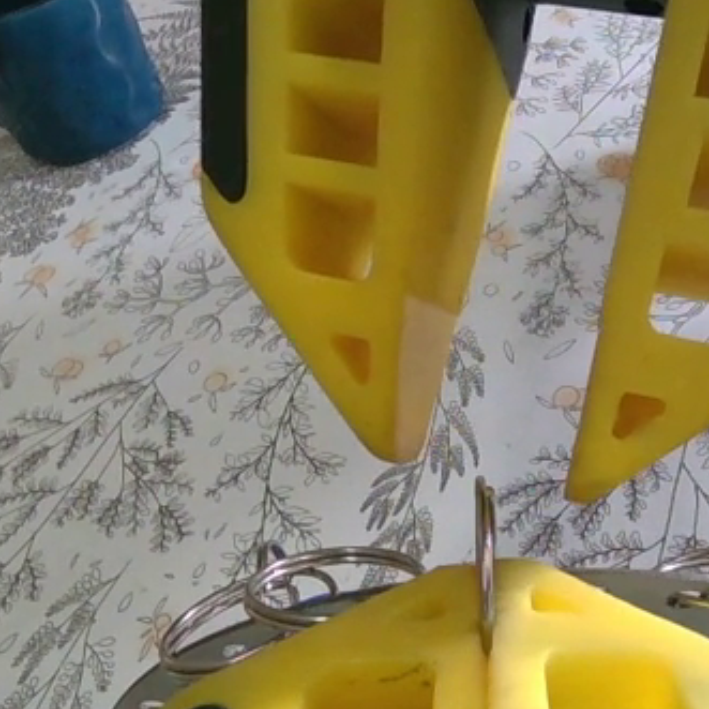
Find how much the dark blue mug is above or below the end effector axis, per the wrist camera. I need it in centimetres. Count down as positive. -1.9
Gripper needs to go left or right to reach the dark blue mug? left
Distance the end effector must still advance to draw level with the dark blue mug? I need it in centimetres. 33.0
